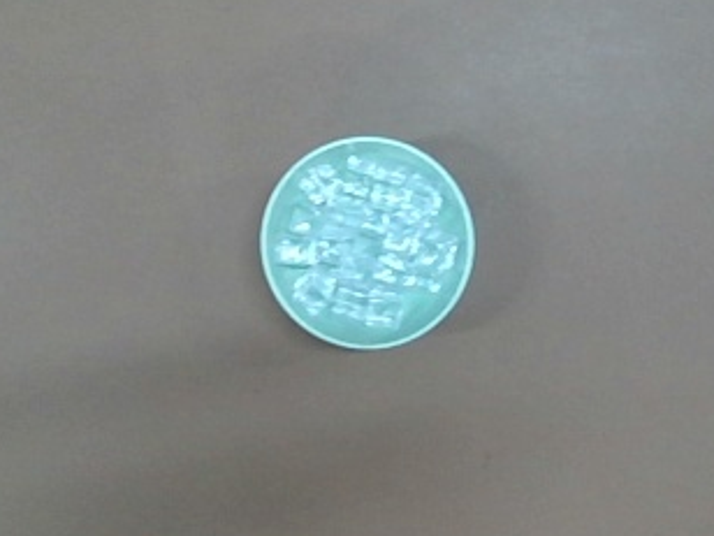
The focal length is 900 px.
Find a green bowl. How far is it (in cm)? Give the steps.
Position in the image: (367, 221)
Edges: (292, 168), (441, 318)
Apparent span = sqrt((441 - 292)**2 + (318 - 168)**2) = 211 px
Physical span ~ 13.5 cm
Distance = focal length * physical span / apparent span = 900 * 13.5 / 211 = 57.6 cm
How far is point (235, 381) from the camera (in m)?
0.639
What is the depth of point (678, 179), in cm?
60.8
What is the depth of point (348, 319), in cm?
59.0
